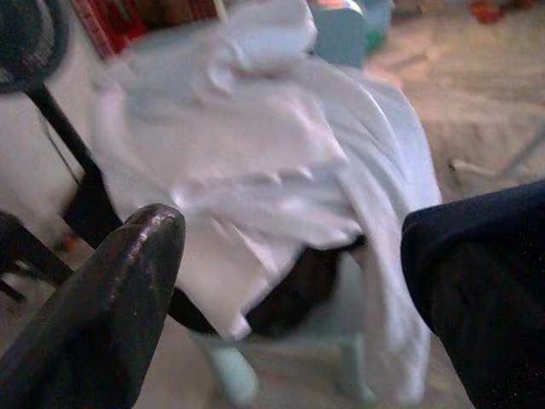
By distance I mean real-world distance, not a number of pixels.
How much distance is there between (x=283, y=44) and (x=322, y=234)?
18.3 cm

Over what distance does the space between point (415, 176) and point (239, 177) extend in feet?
0.463

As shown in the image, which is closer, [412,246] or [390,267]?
[412,246]

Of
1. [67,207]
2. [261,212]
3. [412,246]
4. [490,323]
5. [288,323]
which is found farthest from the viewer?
[67,207]

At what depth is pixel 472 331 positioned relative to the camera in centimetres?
6.9

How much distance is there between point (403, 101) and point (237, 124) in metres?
0.157

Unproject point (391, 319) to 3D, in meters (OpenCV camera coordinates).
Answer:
(0.098, 0.098, 0.294)

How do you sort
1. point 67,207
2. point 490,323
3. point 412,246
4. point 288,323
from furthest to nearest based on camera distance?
1. point 67,207
2. point 288,323
3. point 412,246
4. point 490,323

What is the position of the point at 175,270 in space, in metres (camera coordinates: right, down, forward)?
(-0.027, 0.018, 0.092)

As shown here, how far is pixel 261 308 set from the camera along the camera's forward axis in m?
0.279

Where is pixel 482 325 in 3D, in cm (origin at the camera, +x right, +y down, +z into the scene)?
(4.0, 2.3, 6.6)

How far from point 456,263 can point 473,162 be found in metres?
1.241

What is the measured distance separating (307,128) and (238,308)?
0.142 metres

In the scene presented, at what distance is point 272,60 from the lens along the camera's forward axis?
1.021 feet

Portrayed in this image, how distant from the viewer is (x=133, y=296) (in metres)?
0.067

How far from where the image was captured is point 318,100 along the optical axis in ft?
0.961

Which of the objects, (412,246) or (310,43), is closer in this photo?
(412,246)

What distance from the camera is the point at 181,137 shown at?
30.6cm

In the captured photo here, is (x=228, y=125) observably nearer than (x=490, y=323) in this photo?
No

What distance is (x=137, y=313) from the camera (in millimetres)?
69

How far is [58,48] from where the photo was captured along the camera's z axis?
0.580 metres

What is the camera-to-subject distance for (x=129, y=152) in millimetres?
317

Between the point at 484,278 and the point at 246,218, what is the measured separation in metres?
0.194
